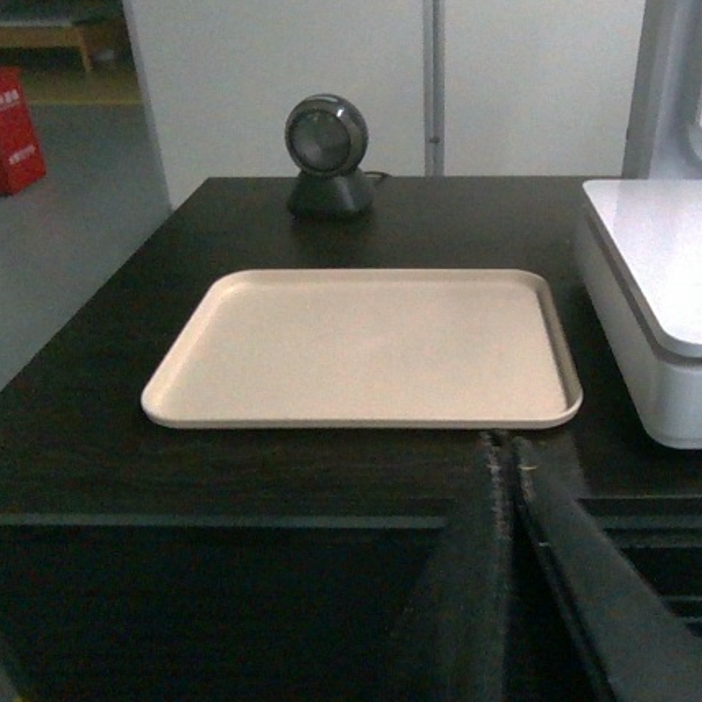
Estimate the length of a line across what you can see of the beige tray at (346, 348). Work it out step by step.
True size ≈ 29.9 cm
Opposite edges: (171, 348), (566, 348)
Apparent size = 566 - 171 = 395 px
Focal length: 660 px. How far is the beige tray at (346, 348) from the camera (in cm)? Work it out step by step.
Distance = focal length · true size / apparent size = 660 · 29.9 / 395 = 50.0 cm
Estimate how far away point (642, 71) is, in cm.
67.6
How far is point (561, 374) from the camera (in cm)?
47.9
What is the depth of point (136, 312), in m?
0.571
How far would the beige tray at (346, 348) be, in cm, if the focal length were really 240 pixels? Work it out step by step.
Distance = focal length · true size / apparent size = 240 · 29.9 / 395 = 18.2 cm
